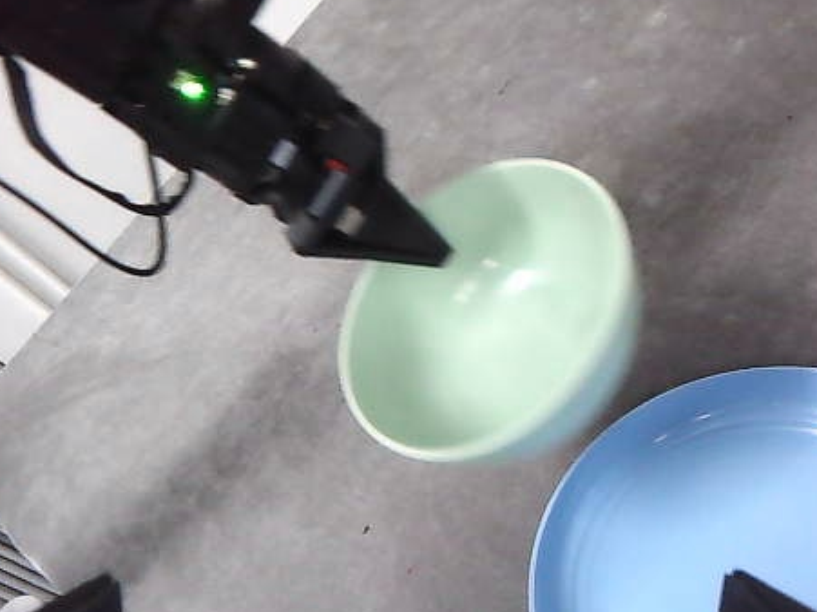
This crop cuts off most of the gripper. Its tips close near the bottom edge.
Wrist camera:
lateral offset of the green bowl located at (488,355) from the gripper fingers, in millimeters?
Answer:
34 mm to the right
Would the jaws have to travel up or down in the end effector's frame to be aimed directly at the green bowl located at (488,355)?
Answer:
Down
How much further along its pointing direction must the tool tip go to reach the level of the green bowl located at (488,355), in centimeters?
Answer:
About 28.7 cm
